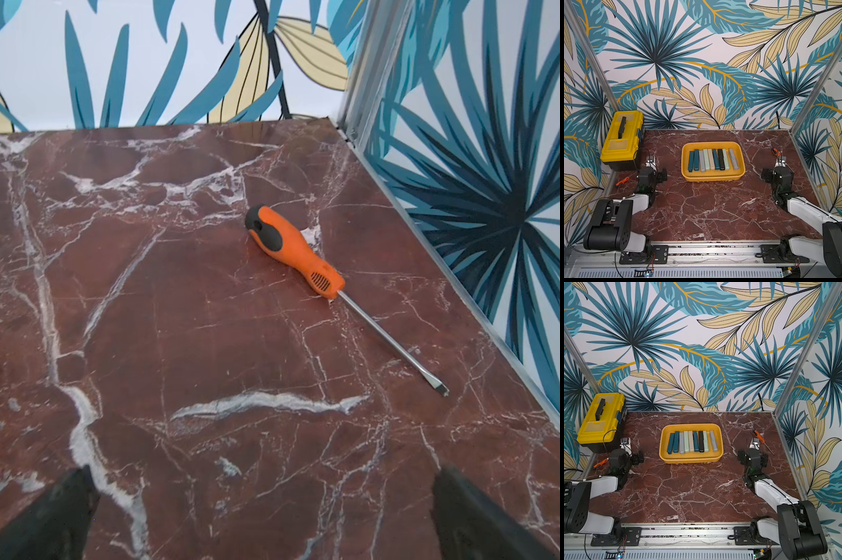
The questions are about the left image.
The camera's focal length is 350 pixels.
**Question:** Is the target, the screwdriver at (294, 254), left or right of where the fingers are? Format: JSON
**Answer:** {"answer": "right"}

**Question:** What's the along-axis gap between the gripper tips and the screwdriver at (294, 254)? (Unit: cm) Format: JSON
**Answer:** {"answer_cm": 20.3}

